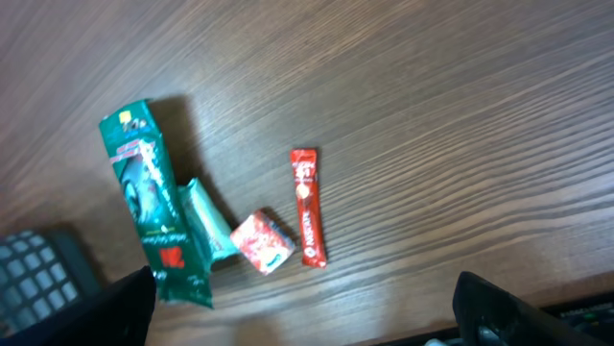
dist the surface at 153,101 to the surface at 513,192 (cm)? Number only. 46
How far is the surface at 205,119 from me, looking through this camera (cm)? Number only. 42
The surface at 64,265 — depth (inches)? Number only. 20
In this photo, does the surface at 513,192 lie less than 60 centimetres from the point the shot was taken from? Yep
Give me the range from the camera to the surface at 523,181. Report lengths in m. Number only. 0.32
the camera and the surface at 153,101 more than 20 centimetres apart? Yep
